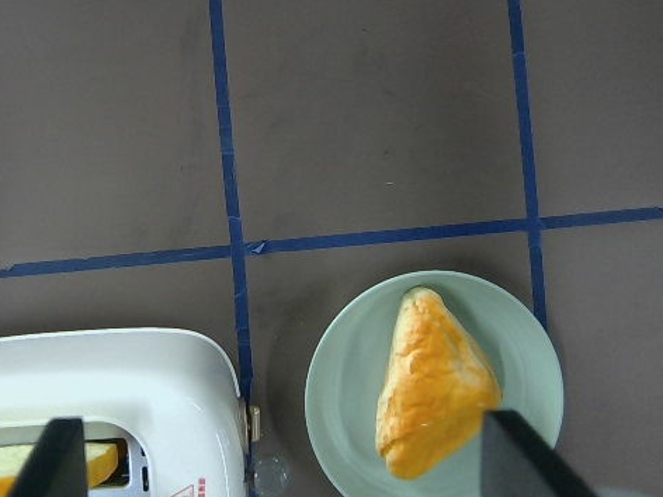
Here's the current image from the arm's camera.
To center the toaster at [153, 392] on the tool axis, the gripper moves 2.2 in to the left and 2.7 in down.
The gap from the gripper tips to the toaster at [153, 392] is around 8.3 in.
